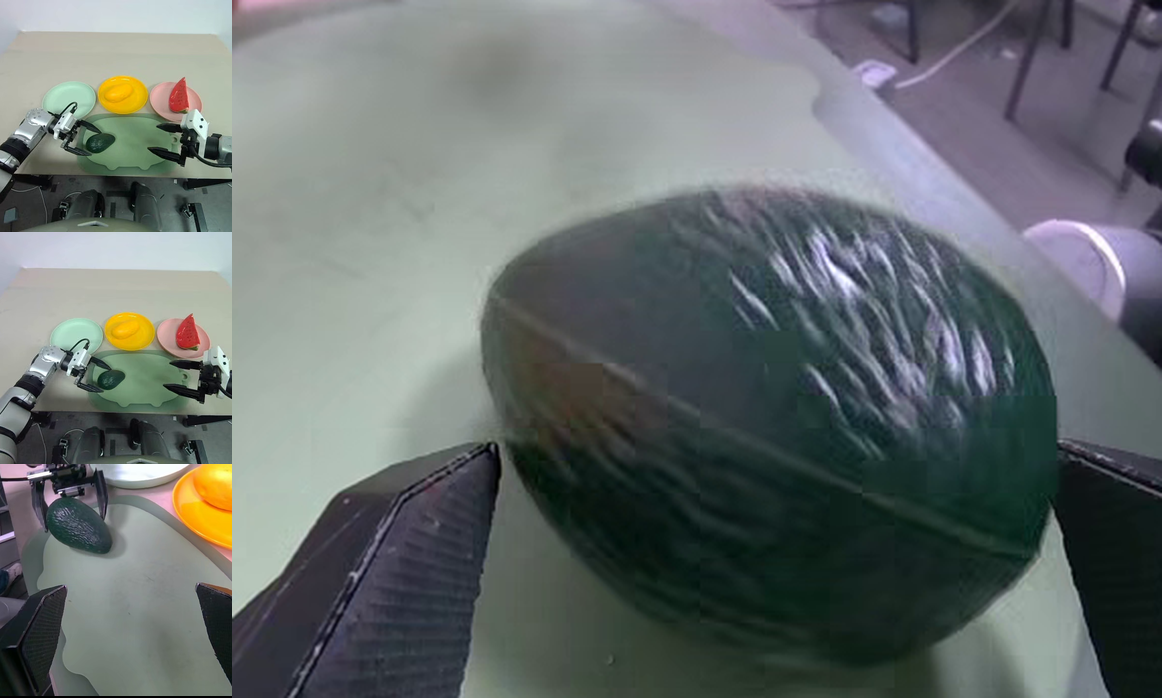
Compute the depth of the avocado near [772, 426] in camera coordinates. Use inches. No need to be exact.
3 in
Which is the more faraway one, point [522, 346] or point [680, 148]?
point [680, 148]
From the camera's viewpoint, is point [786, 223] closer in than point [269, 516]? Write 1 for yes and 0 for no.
1
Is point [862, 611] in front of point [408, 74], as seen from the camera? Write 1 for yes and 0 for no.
1
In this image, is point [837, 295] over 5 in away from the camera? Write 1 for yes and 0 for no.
0
